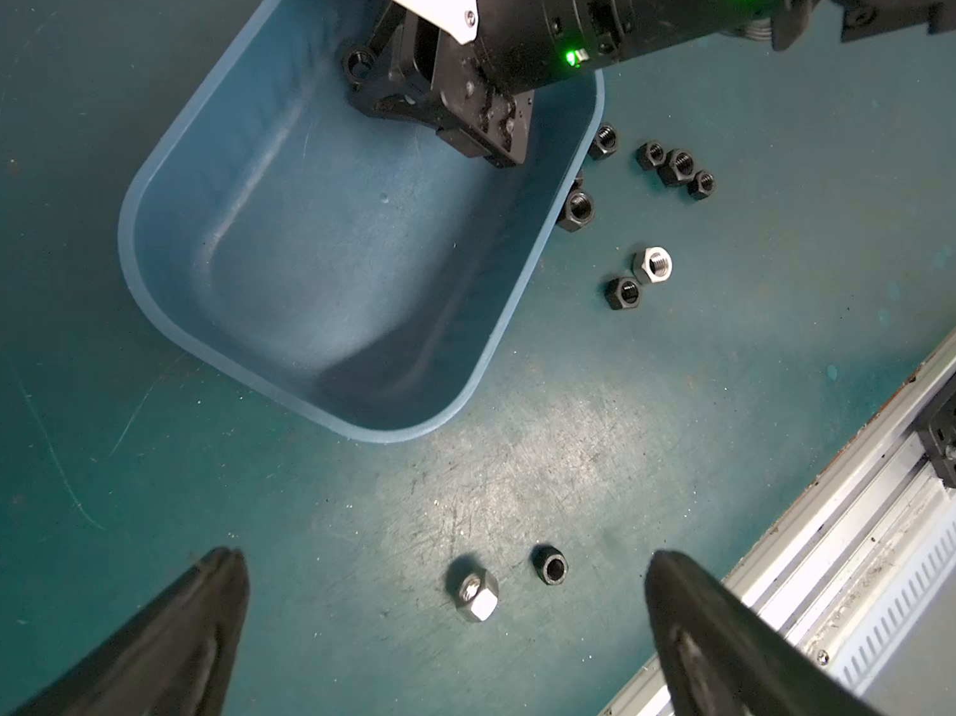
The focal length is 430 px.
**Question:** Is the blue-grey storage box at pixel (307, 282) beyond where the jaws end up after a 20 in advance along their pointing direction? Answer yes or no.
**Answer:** no

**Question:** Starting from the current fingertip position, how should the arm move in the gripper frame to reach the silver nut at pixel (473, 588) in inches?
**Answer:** From the current fingertip position, the silver nut at pixel (473, 588) is reached by moving 0.6 in to the right, 5.9 in down and 3.8 in forward.

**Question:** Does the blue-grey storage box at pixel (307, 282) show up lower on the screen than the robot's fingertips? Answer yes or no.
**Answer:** No.

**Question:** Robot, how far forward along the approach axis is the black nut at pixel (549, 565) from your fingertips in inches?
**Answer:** Looking down the gripper's axis, the fingertips are behind the black nut at pixel (549, 565) by 4.7 in.

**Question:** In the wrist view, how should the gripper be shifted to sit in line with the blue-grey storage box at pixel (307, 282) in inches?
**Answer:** To line the gripper up with the blue-grey storage box at pixel (307, 282), it should move 3.1 in to the left and 0.1 in up.

